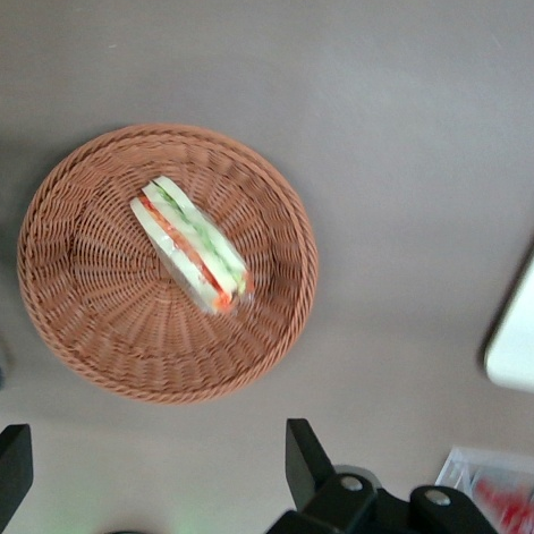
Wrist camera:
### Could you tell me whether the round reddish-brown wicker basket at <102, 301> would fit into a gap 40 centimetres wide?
yes

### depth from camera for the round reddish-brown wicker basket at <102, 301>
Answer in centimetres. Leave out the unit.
48.1

